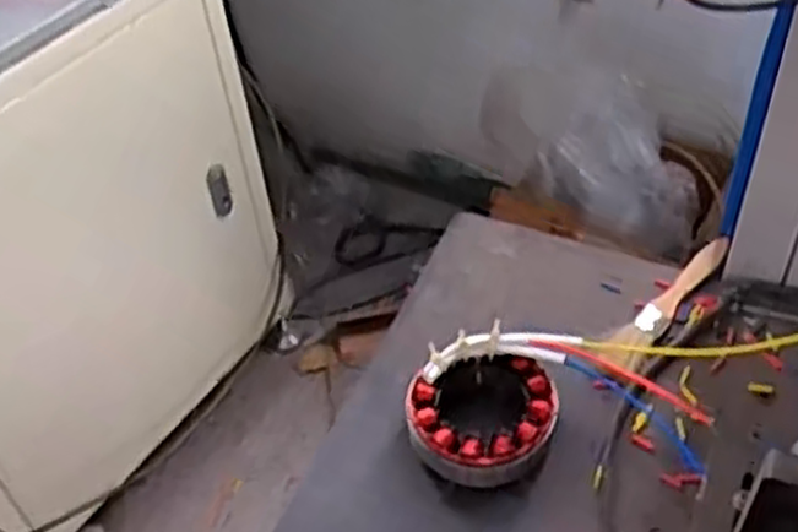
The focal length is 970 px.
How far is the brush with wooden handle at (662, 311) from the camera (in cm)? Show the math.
Opposite edges: (602, 355), (729, 240)
Actual size ~ 11.6 cm
Apparent size = sqrt((729 - 602)**2 + (355 - 240)**2) = 171 px
Distance from the camera = focal length * actual size / apparent size = 970 * 11.6 / 171 = 65.8 cm
